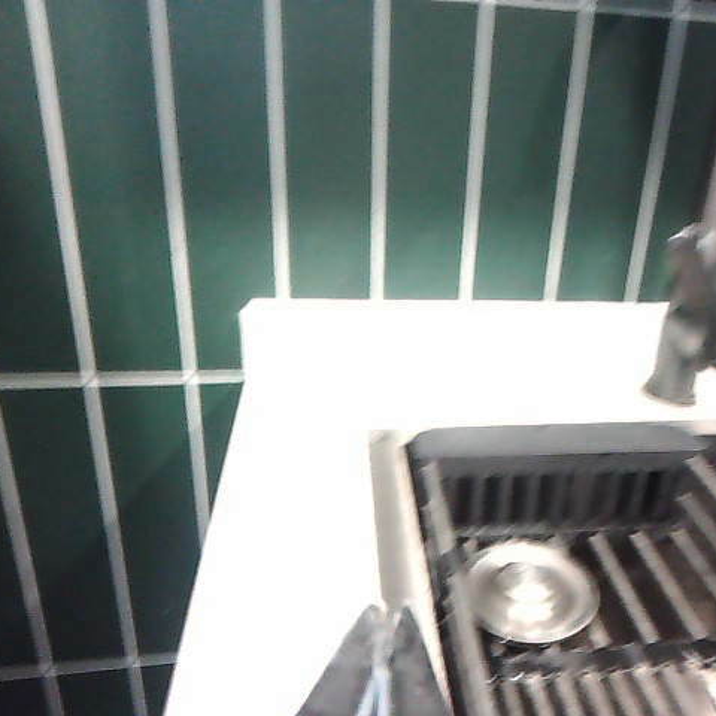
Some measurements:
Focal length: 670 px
Question: how far the round metal drain cover near (528, 591) from gripper fingers
1. 342 millimeters
2. 75 millimeters
3. 206 millimeters
4. 125 millimeters
Answer: 1

